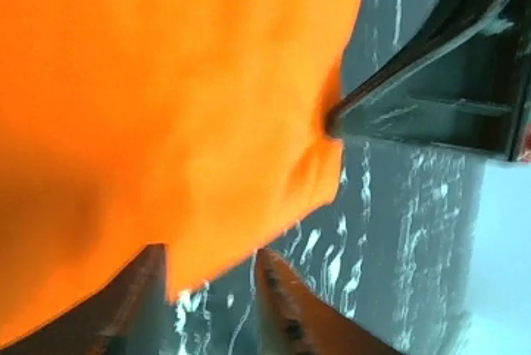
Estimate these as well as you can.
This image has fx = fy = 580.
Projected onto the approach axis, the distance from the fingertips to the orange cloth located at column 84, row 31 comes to 1.3 inches.
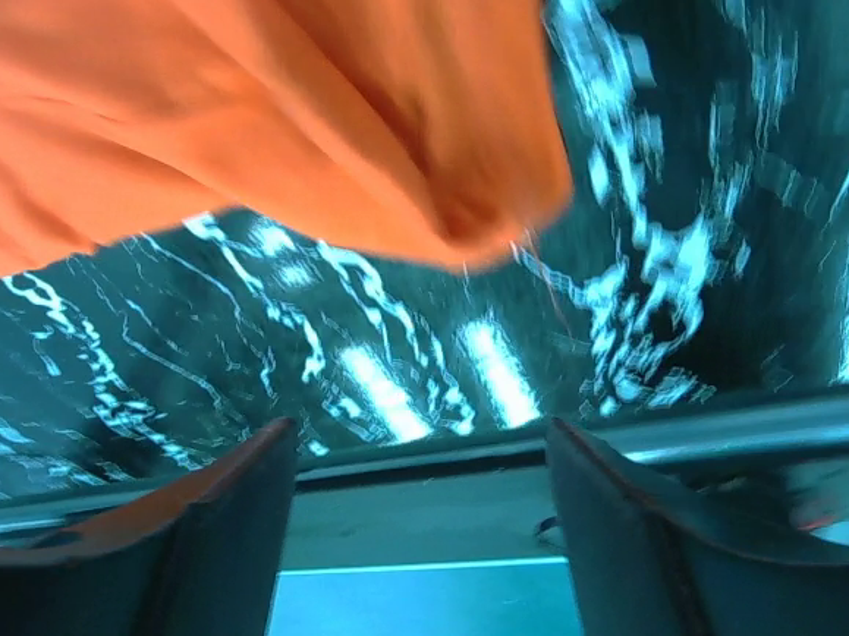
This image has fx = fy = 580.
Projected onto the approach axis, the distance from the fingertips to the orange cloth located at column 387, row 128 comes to 3.8 inches.
